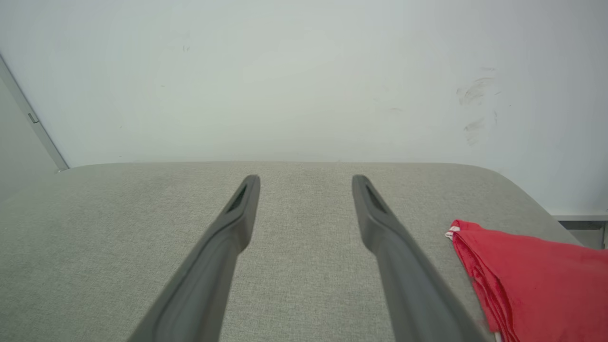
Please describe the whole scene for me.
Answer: A gripper reaches over a grey, fabric-like surface with a plain, pale wall behind it. A folded piece of red cloth lies at the lower right, and the wall has some faint smudges. The rest of the surface is empty.
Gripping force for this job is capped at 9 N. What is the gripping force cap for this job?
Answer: The gripping force is capped at 9 N.
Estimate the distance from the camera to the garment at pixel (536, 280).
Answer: approx. 22.4 cm
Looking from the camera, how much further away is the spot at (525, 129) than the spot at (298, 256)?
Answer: approx. 30.7 cm
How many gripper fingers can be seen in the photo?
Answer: Two gripper fingers can be seen.
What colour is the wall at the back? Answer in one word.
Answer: White
